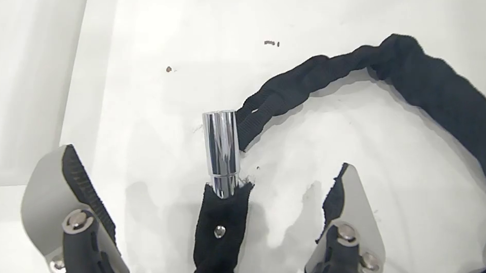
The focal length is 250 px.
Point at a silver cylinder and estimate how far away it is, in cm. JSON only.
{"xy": [220, 127], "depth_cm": 12.2}
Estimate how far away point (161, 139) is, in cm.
17.9
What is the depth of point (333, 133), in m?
0.161
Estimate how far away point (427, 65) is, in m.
0.138
